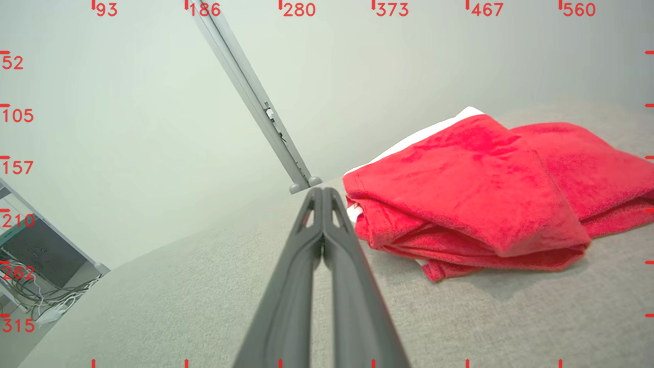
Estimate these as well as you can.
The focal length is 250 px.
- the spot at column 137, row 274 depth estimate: 19 inches
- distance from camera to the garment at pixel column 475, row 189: 7 inches
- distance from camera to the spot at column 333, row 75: 25 inches
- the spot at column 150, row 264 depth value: 19 inches
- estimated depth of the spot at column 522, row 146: 8 inches
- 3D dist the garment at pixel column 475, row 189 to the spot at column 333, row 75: 21 inches
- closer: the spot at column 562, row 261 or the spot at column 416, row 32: the spot at column 562, row 261
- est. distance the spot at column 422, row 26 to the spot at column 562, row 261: 23 inches
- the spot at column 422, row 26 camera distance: 22 inches
